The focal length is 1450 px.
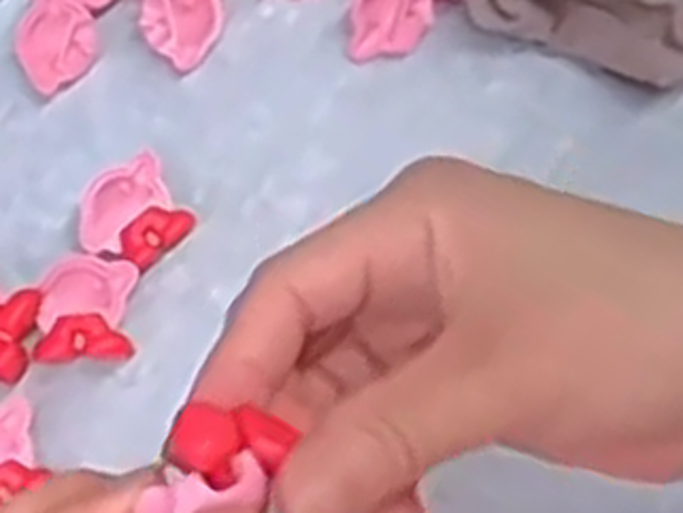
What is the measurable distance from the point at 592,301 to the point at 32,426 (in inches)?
9.13

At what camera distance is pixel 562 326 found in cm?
28.3

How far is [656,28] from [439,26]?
73 mm

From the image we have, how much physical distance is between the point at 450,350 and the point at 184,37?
0.254 meters

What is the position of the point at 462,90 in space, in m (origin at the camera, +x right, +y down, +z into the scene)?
(0.042, -0.058, 0.512)

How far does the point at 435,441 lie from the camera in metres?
0.284

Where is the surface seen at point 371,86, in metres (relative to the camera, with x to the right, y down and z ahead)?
(0.010, -0.060, 0.511)

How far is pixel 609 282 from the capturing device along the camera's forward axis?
29.3 cm

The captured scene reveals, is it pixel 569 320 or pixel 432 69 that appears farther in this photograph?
pixel 432 69

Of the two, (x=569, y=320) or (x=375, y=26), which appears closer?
(x=569, y=320)

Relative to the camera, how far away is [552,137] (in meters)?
0.510

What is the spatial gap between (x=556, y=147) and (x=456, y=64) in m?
0.045

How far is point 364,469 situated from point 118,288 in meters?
0.207

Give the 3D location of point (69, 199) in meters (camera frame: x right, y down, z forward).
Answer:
(-0.095, -0.020, 0.498)

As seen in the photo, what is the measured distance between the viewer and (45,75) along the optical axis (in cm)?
50.5

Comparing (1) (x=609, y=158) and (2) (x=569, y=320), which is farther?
(1) (x=609, y=158)

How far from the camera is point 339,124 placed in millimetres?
507

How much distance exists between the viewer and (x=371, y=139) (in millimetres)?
502

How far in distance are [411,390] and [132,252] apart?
20.8cm

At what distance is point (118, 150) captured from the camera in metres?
0.503

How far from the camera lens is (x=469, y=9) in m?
0.509
